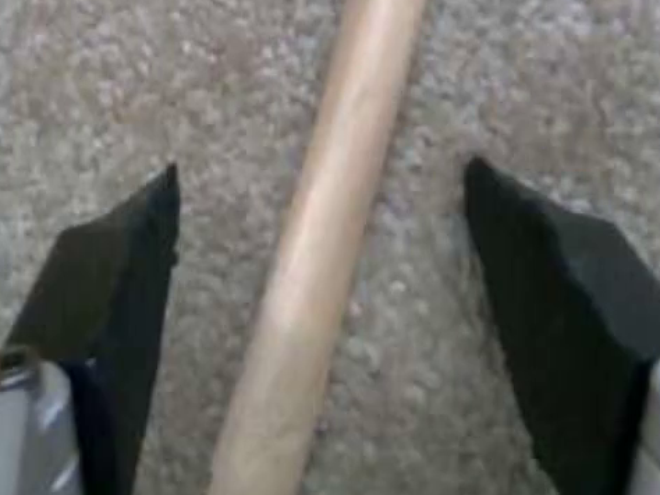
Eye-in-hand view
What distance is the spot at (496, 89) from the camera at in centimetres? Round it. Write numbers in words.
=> Fifteen centimetres.
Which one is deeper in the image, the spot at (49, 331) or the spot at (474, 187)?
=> The spot at (474, 187).
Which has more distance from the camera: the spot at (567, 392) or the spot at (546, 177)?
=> The spot at (546, 177).
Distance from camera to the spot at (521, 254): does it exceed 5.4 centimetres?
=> Yes.
